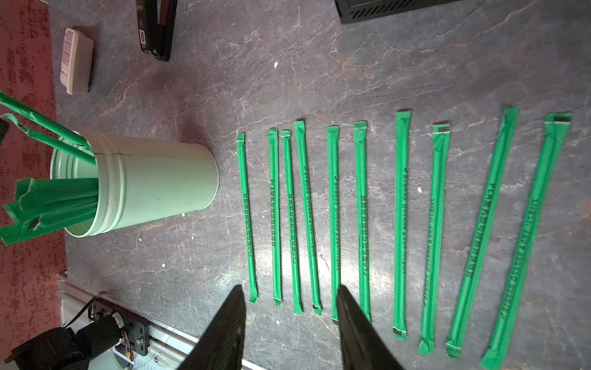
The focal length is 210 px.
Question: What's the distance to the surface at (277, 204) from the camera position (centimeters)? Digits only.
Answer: 29.8

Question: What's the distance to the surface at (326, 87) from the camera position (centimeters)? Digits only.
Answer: 26.1

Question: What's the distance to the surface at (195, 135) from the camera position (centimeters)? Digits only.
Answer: 35.4

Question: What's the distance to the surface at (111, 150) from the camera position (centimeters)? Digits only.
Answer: 20.9

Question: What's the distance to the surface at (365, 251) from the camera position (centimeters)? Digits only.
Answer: 25.1

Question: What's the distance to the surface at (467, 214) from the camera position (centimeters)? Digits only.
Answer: 21.2

